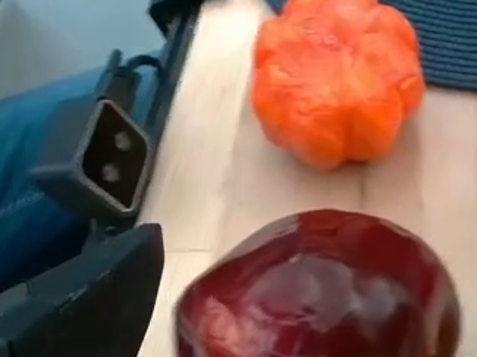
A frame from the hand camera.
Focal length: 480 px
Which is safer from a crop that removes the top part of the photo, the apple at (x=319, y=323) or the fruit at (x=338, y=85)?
the apple

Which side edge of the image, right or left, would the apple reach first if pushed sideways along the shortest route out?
right

